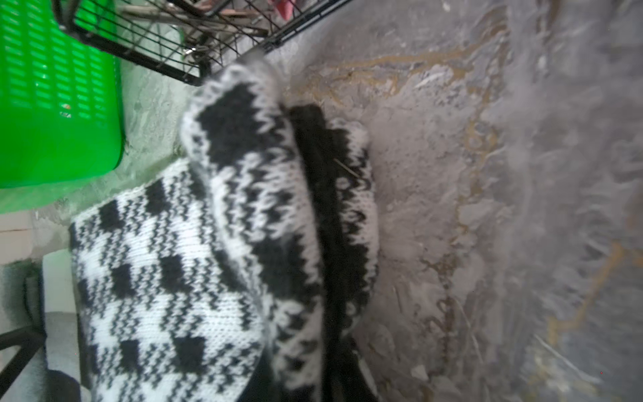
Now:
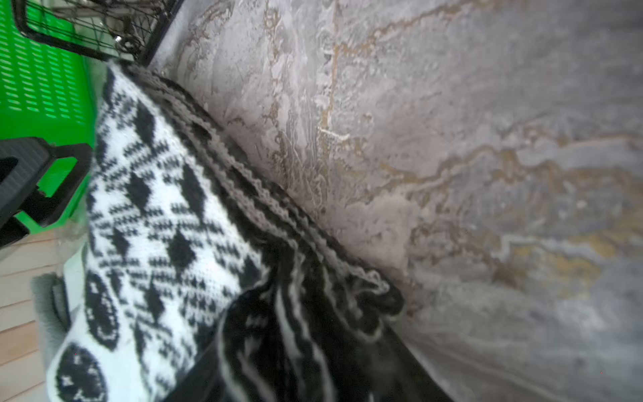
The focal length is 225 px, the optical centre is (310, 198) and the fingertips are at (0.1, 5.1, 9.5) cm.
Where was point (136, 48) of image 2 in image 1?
[206, 62]
